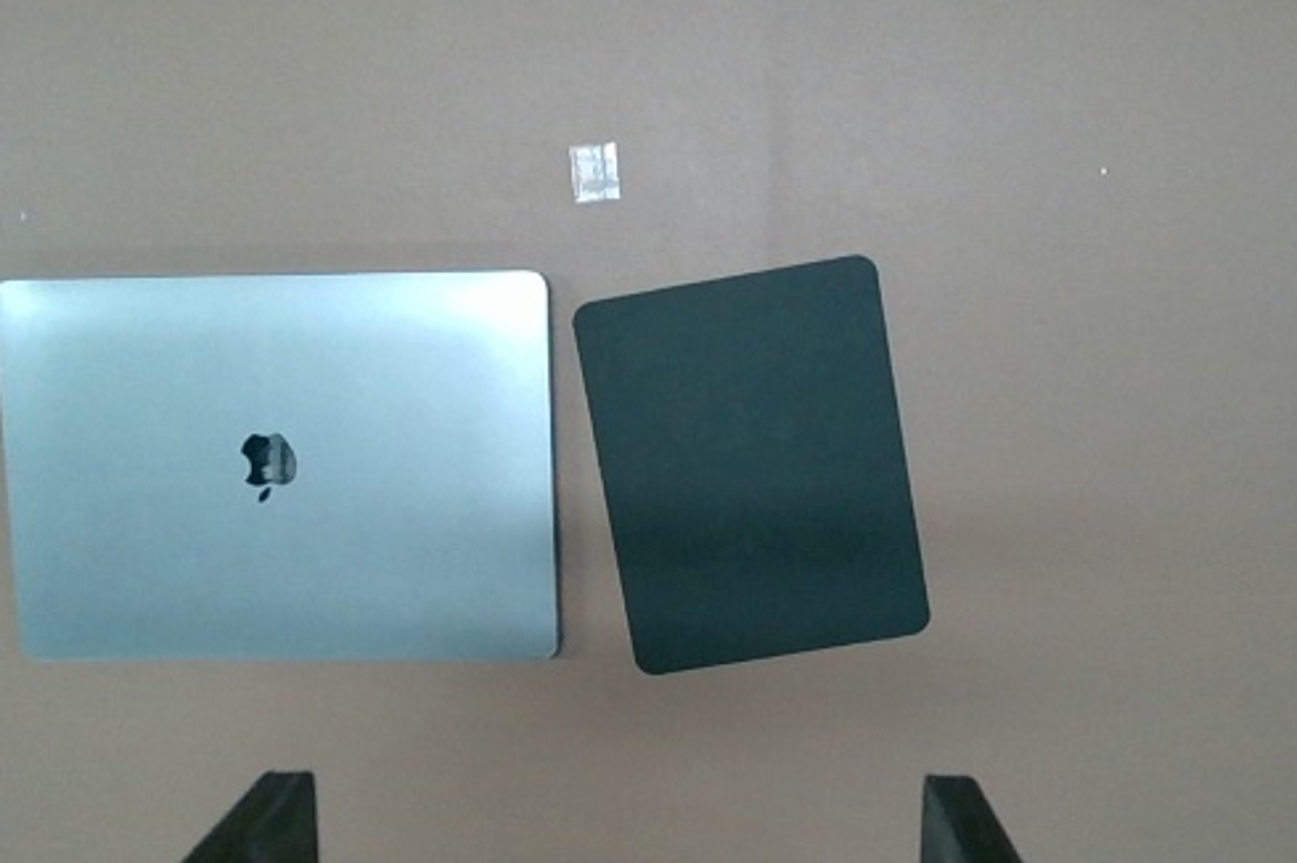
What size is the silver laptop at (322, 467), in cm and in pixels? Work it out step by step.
Physical size ≈ 30.3 cm
Edges: (6, 473), (551, 464)
Apparent size = √((551 - 6)² + (473 - 464)²) = 545 px
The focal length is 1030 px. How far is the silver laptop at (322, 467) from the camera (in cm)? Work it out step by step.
Distance from the camera = focal length · physical size / apparent size = 1030 · 30.3 / 545 = 57.3 cm
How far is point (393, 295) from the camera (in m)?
0.54
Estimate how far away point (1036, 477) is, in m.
0.55
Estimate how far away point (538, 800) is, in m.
0.58
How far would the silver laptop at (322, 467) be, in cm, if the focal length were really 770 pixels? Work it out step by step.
Distance from the camera = focal length · physical size / apparent size = 770 · 30.3 / 545 = 42.8 cm
